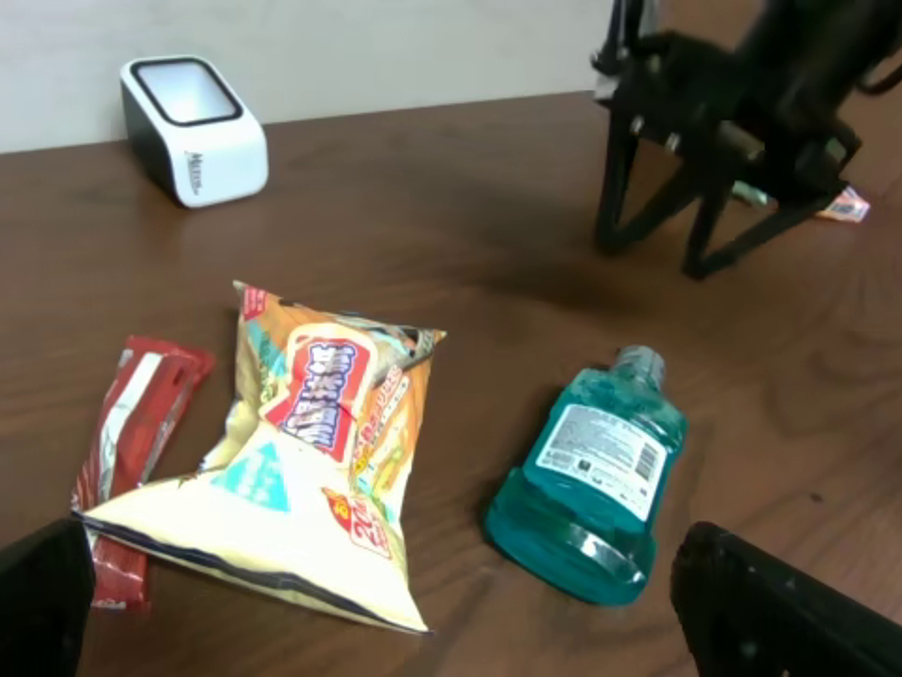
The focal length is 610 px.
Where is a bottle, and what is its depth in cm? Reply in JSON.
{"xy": [572, 516], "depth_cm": 26.7}
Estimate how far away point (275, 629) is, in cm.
25.9
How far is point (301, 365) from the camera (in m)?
0.301
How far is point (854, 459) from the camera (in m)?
0.395
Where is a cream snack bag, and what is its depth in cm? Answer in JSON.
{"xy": [280, 519], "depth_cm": 23.9}
